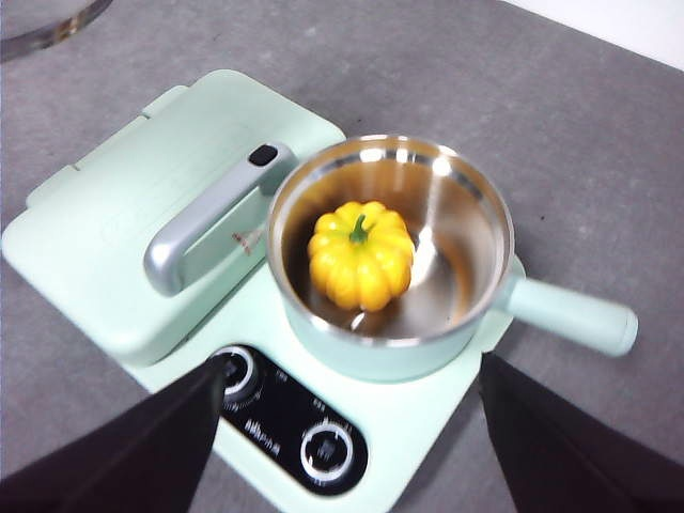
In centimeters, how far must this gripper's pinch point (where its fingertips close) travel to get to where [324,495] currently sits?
21.8

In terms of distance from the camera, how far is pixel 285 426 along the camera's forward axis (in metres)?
0.325

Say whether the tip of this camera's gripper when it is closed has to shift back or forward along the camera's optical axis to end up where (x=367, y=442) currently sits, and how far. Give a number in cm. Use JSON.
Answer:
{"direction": "forward", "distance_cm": 19.8}

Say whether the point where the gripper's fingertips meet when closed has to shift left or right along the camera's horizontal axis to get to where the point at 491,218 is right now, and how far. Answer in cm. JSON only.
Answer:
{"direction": "right", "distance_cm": 9.0}

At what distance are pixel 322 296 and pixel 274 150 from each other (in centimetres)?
11.4

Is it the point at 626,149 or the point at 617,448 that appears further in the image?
the point at 626,149

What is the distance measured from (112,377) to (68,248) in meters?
0.115

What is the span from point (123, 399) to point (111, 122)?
0.326m

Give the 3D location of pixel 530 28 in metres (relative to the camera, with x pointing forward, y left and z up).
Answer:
(0.632, -0.235, 0.297)

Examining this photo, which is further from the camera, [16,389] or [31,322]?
[31,322]

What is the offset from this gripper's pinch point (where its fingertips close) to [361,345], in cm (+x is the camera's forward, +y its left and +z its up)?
(15.0, -0.6, -2.2)

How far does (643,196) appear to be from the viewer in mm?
491

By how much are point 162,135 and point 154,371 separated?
202mm

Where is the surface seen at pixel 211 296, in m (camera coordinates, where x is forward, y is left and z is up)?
(0.356, 0.103, -0.031)

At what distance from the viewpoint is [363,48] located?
2.033ft

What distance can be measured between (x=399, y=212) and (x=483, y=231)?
0.077m

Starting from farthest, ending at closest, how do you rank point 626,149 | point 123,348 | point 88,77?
point 88,77 → point 626,149 → point 123,348

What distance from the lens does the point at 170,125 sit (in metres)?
0.425

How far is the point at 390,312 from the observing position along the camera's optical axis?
0.357m

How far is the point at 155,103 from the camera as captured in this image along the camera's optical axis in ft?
1.488

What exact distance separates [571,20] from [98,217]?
0.610 m

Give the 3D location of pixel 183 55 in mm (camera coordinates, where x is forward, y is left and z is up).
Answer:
(615, 212, 255)

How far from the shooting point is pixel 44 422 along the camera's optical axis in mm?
384

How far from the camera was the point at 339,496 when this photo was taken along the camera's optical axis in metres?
0.304

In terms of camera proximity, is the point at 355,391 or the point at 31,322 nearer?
the point at 355,391

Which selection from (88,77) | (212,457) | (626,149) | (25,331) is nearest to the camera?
(212,457)

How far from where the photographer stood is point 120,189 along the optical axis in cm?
38.7
